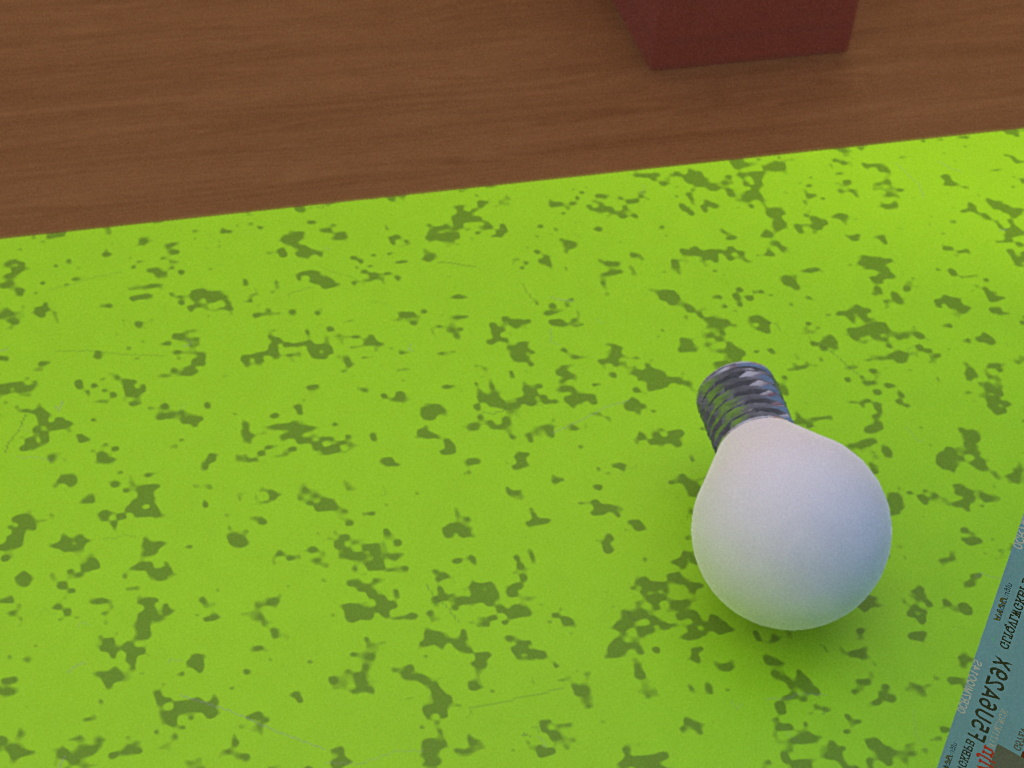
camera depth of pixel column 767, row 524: 611 millimetres
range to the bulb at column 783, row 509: 611 millimetres
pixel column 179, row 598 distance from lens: 638 millimetres
